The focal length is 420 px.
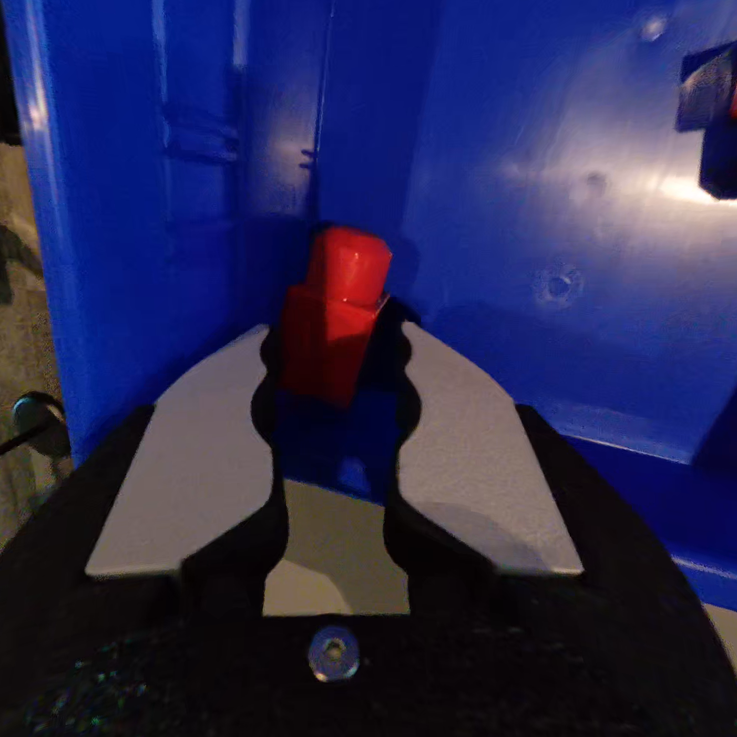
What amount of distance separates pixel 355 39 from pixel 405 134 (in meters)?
0.033

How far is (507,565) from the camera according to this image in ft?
0.215

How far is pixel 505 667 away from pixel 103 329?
0.288 feet

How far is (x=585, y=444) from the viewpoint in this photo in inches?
6.61

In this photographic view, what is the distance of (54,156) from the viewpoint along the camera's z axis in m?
0.065

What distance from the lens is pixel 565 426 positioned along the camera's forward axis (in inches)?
6.70

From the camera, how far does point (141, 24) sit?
73 mm

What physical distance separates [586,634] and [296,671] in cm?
3.8

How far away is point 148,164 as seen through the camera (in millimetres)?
83

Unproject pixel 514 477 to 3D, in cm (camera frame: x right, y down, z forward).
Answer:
(2.7, 2.0, 8.1)

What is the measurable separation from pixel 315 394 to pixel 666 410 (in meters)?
0.126

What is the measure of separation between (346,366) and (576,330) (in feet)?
0.271

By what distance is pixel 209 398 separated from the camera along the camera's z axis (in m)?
0.094

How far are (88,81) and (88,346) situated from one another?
1.82 inches

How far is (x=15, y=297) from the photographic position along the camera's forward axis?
117.4cm

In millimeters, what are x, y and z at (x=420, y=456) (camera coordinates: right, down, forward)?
(10, 17, 83)

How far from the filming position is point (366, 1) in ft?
0.430

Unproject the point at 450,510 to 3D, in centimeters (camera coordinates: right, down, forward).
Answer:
(1.3, 2.4, 7.3)
